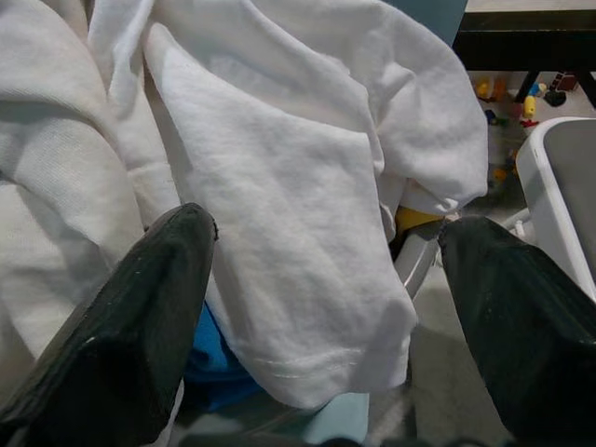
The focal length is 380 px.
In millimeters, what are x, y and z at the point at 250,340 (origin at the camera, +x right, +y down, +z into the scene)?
(-16, 41, 127)

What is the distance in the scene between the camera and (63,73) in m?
0.097

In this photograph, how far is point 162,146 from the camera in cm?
12.4

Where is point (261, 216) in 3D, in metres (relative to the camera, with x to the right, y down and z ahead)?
(-0.012, -0.001, 0.118)

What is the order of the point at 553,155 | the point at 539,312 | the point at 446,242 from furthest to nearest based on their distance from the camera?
the point at 553,155 > the point at 446,242 > the point at 539,312

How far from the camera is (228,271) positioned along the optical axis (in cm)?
12.3

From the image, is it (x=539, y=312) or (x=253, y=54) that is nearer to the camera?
(x=539, y=312)

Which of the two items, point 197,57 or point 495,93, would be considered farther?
point 495,93

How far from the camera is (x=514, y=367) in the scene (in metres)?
0.071

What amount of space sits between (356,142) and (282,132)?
2.4 cm

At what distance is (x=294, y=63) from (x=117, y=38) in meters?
0.054

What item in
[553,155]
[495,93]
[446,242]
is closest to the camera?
[446,242]

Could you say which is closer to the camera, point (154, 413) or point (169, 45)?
point (154, 413)

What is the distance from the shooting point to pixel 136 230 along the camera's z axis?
0.103 meters

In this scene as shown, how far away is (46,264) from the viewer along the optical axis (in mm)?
97

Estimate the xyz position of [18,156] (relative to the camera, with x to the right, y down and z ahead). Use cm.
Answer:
(-7.2, -1.6, 9.6)

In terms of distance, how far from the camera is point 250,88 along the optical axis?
0.126 metres

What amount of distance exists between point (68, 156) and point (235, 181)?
0.145ft

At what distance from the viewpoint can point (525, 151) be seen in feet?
1.482

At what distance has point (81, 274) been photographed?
3.95 inches

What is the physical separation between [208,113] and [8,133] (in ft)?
0.170

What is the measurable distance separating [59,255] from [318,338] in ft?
0.268
